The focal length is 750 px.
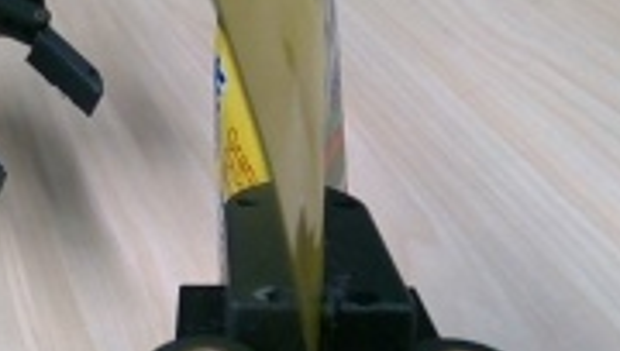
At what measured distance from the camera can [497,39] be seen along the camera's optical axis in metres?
0.41

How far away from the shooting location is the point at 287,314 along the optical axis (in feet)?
0.26

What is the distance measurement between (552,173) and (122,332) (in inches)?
7.94

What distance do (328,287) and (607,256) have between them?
259 mm

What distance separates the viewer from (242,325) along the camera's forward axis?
0.255 ft

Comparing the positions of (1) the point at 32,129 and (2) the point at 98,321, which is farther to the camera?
(1) the point at 32,129

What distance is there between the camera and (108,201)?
0.37 meters

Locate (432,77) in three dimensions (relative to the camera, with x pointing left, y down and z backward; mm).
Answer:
(-61, -50, -397)

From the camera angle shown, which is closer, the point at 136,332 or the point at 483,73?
the point at 136,332

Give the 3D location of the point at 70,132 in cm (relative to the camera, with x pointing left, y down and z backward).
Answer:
(13.5, -2.4, -40.8)

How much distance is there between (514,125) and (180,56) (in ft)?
0.63

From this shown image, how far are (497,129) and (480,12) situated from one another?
90mm

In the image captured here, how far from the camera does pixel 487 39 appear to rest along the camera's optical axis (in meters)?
0.41

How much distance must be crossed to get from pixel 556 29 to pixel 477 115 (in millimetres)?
74

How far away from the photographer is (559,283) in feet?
1.01

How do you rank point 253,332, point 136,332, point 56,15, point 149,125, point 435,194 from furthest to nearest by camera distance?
point 56,15 > point 149,125 > point 435,194 > point 136,332 > point 253,332

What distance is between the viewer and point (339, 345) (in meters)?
0.08

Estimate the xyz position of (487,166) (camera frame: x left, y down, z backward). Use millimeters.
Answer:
(-79, -4, -353)

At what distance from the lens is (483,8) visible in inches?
16.82

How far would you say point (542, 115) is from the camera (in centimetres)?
36.9

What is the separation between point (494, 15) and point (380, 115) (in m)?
0.09

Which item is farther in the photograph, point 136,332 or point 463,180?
point 463,180

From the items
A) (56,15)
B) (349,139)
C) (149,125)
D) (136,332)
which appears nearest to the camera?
(136,332)
